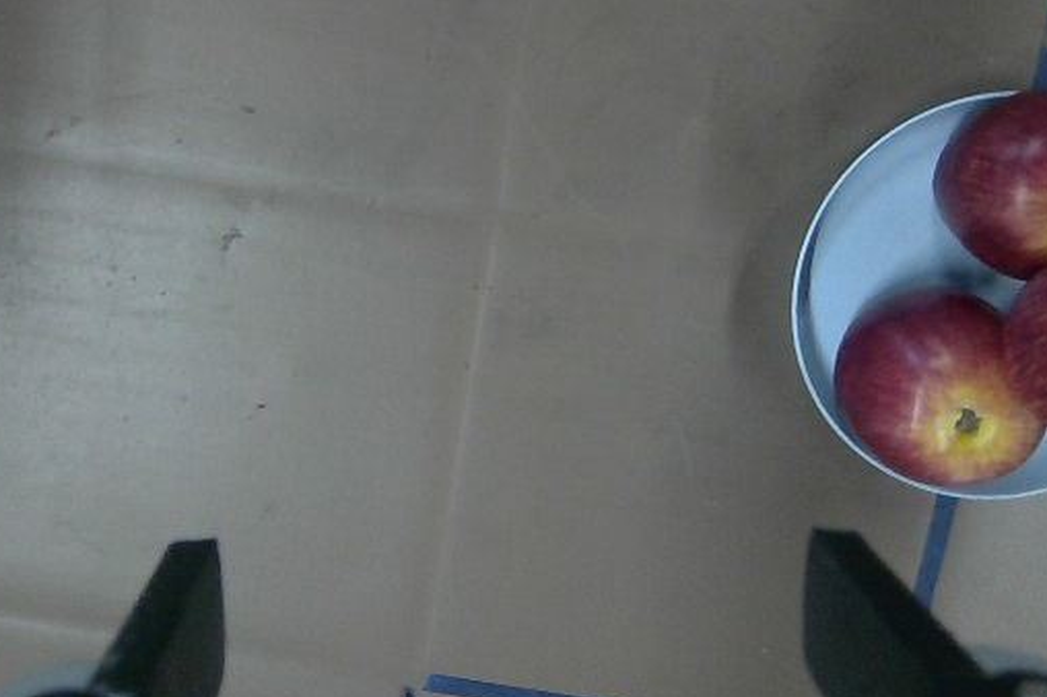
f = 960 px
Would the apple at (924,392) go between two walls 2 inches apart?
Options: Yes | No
No
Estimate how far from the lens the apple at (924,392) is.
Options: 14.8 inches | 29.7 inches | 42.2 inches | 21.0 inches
14.8 inches
